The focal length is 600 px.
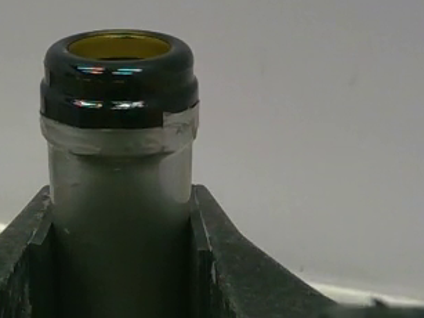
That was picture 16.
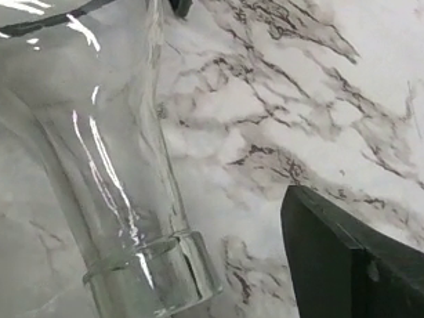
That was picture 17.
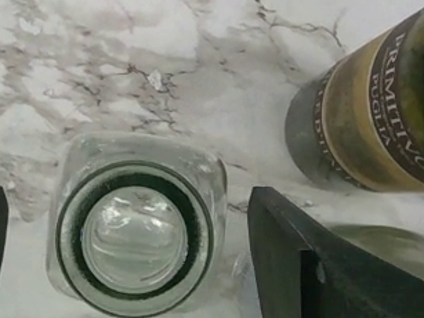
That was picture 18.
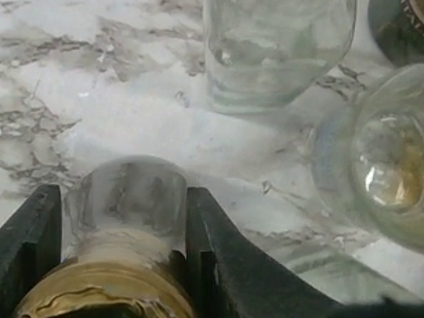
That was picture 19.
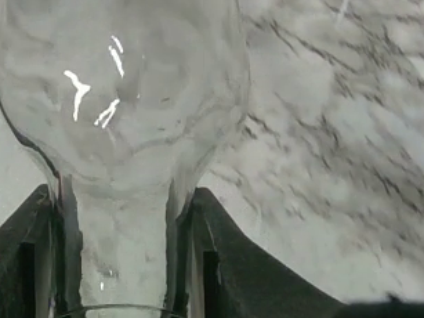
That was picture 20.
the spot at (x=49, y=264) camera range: 11.7 centimetres
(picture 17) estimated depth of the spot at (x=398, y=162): 21.1 centimetres
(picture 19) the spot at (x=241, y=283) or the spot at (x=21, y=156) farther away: the spot at (x=21, y=156)
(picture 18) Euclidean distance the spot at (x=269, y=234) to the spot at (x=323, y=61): 27.6 centimetres
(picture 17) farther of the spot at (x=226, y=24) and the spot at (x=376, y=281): the spot at (x=226, y=24)
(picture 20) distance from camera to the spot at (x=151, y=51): 12.3 centimetres
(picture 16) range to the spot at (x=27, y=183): 41.5 centimetres
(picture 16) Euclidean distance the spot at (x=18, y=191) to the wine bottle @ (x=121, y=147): 34.6 centimetres
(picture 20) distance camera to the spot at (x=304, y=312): 7.7 centimetres
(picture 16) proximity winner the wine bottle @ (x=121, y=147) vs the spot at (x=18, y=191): the wine bottle @ (x=121, y=147)
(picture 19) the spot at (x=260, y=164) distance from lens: 40.1 centimetres
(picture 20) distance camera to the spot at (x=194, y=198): 13.3 centimetres
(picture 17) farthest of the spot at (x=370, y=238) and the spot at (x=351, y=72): the spot at (x=351, y=72)
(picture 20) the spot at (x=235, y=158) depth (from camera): 28.5 centimetres
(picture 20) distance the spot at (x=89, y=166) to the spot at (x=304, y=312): 5.6 centimetres
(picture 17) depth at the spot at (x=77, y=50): 18.3 centimetres
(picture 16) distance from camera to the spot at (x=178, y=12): 30.0 centimetres
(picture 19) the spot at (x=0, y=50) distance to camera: 40.0 centimetres
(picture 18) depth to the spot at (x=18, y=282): 35.6 centimetres
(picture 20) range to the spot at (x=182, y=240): 11.4 centimetres
